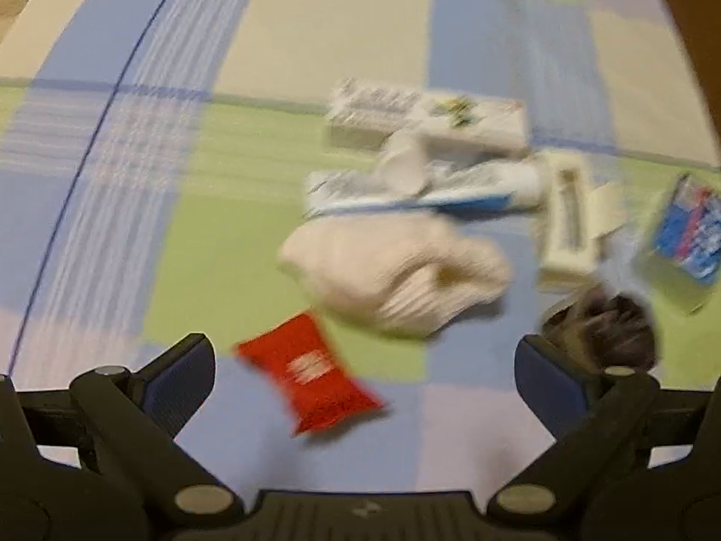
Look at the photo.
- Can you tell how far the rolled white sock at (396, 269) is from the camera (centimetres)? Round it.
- 24 cm
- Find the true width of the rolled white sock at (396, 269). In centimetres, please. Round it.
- 6 cm
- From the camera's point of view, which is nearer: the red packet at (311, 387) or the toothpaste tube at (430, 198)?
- the red packet
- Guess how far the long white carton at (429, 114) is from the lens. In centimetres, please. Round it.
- 34 cm
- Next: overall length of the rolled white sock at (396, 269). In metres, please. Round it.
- 0.12 m
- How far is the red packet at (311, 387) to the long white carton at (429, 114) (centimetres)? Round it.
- 18 cm
